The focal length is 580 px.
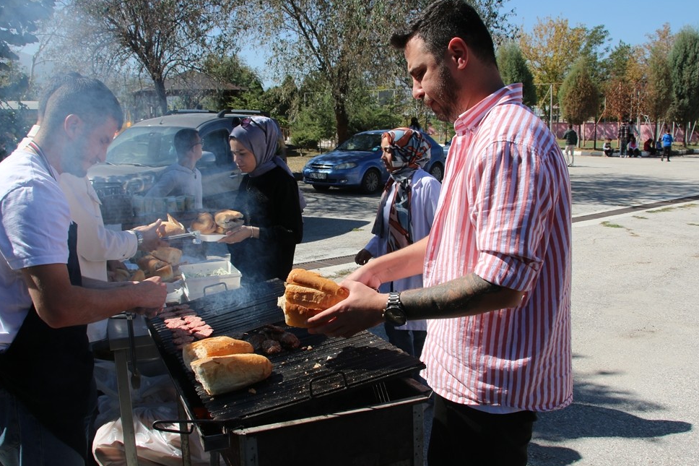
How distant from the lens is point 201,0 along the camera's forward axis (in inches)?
644

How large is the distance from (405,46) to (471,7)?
25 centimetres

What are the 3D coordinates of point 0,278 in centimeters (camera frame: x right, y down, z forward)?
(-121, 16, 196)

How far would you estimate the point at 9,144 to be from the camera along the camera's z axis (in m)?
6.62

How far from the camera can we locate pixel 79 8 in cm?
1491

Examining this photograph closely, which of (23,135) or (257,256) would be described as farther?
(23,135)

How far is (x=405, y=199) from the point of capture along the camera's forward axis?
4.30 m

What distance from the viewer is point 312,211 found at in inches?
544

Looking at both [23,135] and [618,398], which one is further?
[23,135]

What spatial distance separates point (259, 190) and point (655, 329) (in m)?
4.59

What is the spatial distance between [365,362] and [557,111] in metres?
55.8

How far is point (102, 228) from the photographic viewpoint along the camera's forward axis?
3018mm

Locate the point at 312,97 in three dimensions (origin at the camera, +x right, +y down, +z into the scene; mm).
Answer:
(-1355, -4882, 20899)

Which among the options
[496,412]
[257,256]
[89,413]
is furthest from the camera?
[257,256]

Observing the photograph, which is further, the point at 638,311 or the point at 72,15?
the point at 72,15

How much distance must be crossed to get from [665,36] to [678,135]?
8990 millimetres

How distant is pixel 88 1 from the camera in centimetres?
1480

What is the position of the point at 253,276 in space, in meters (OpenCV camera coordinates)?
(-0.75, 0.34, 4.47)

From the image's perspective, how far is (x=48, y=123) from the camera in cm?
212

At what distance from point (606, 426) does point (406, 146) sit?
2472mm

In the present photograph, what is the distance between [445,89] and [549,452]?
9.52 ft

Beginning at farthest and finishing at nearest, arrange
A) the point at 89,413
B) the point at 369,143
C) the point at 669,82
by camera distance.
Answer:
the point at 669,82 > the point at 369,143 > the point at 89,413

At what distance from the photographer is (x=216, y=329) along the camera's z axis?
296 centimetres
